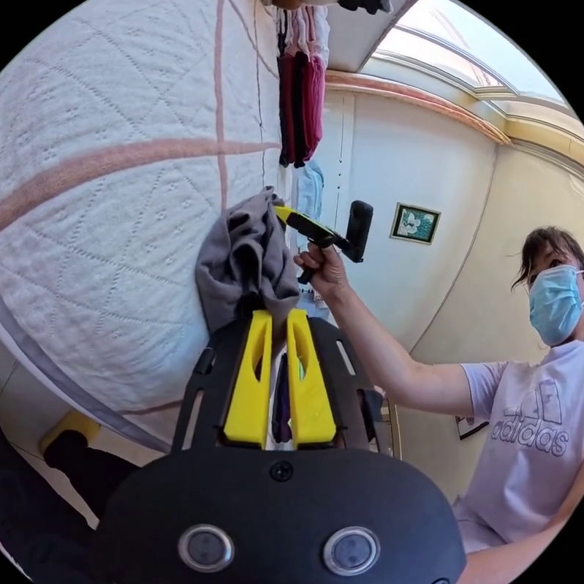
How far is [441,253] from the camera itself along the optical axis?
7.608 feet

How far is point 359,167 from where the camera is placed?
73.32 inches

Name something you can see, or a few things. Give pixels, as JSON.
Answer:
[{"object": "gray short sleeve", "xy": [240, 262]}, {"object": "quilted bed", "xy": [102, 196]}]

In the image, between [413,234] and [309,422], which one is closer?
[309,422]

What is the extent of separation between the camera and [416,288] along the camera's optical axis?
266.3 centimetres

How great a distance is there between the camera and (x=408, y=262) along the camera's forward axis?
245.0 cm

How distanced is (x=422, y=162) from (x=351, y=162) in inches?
31.40

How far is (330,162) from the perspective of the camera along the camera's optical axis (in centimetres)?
181.2

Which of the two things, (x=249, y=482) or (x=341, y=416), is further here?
(x=341, y=416)

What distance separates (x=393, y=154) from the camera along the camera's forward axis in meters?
1.733

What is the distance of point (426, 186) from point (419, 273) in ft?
3.785

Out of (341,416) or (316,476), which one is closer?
(316,476)

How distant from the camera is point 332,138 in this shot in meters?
1.667

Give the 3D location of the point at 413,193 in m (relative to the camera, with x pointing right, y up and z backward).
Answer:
(1.355, 1.111, -1.949)

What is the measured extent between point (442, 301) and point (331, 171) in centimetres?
249.8

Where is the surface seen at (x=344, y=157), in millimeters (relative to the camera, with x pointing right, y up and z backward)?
(539, 1329, -1780)

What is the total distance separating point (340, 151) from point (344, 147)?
6.0 cm

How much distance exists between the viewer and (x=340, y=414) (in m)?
0.065
